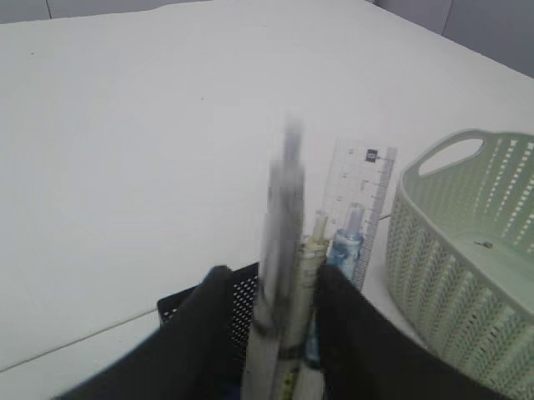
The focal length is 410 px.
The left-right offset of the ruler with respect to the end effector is 3.5 cm to the right.
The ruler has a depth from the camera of 16.2 cm.
